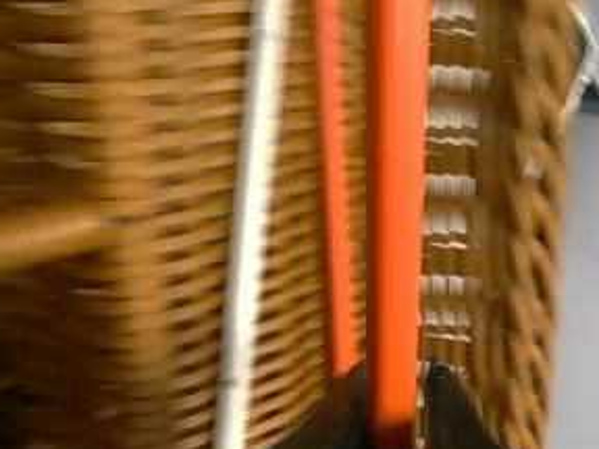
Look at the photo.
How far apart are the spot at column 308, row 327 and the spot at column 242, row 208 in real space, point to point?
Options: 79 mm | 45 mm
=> 45 mm
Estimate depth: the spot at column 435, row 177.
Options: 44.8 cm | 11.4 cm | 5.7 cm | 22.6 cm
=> 22.6 cm
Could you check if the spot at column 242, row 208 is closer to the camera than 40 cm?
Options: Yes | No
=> Yes
